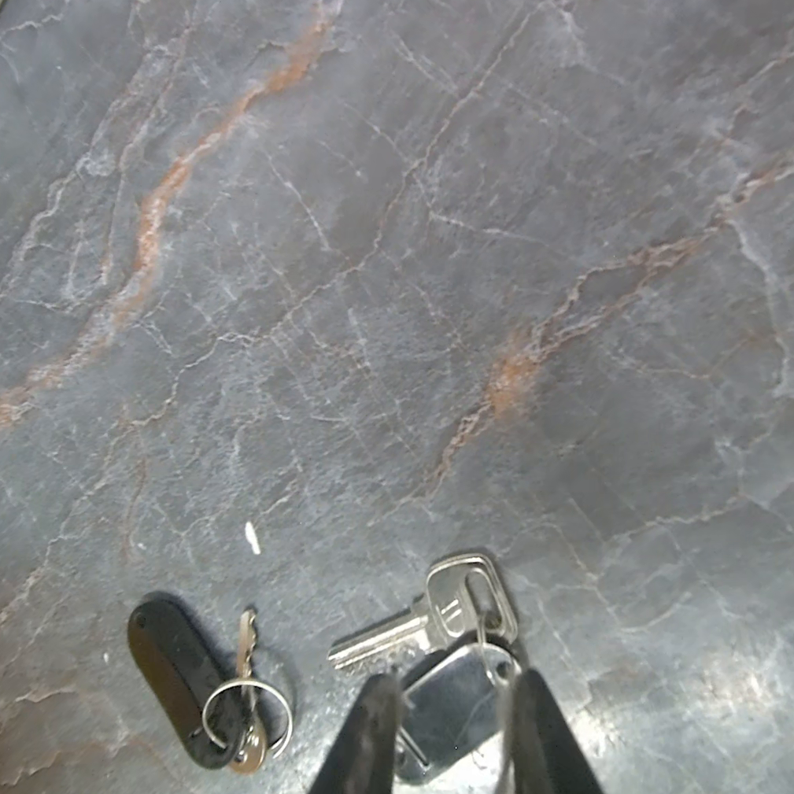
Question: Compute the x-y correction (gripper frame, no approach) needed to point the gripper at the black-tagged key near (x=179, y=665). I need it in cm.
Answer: 8.0 to the left, 4.8 down

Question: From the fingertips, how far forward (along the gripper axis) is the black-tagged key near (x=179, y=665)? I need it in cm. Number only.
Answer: 3.9

